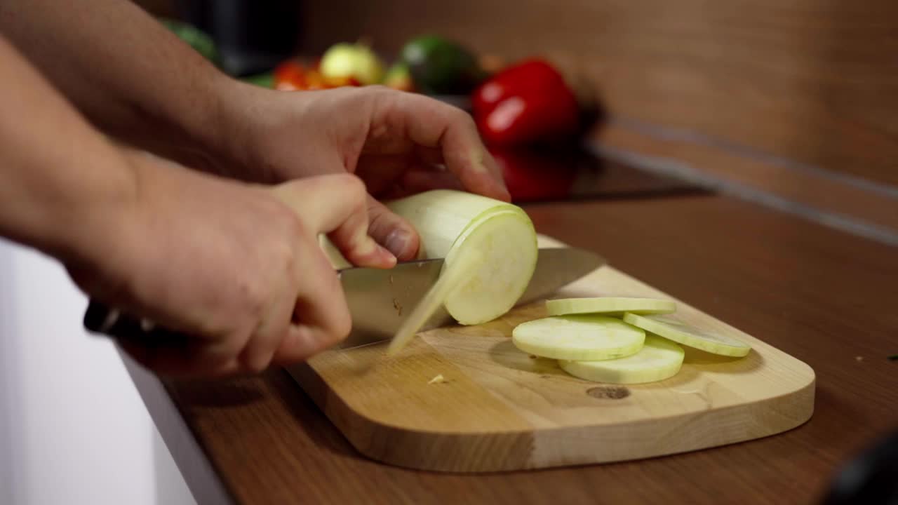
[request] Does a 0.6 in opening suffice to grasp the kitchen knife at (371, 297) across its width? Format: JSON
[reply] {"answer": false}
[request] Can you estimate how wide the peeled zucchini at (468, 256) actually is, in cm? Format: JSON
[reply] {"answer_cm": 6.9}
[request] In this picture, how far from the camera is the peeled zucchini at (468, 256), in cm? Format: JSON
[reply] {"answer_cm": 78.1}
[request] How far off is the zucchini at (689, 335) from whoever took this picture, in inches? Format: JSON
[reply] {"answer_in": 28.2}
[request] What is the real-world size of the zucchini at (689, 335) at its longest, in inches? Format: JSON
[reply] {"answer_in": 2.5}
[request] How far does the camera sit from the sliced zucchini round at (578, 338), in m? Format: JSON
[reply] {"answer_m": 0.718}
